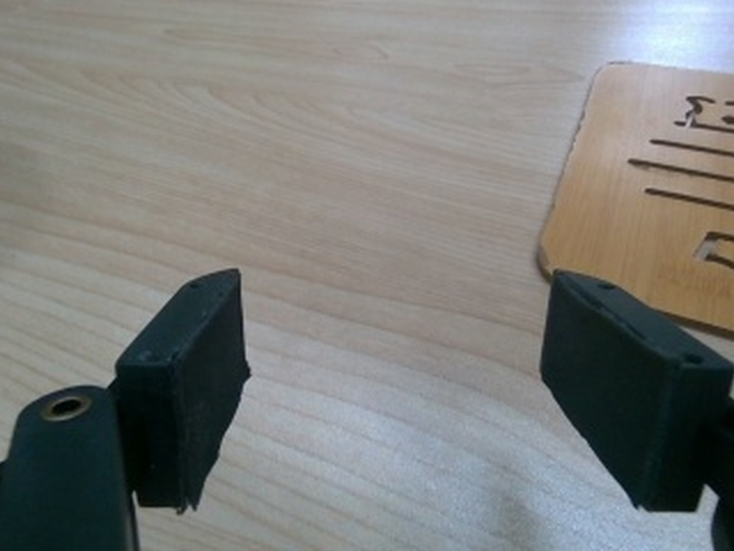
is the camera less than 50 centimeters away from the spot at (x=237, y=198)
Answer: Yes.
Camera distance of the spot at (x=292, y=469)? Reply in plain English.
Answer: 13.8 centimeters from the camera.
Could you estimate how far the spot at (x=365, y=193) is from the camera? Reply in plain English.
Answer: It's roughly 20.5 centimeters from the lens.
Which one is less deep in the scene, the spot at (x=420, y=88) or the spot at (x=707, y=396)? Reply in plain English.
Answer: The closer one is the spot at (x=707, y=396).
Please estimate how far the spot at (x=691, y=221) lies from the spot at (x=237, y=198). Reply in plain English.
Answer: I'd say 17.2 centimeters.
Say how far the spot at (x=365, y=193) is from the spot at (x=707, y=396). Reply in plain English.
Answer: They're about 15.3 centimeters apart.
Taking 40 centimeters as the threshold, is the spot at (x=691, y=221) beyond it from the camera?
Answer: No.
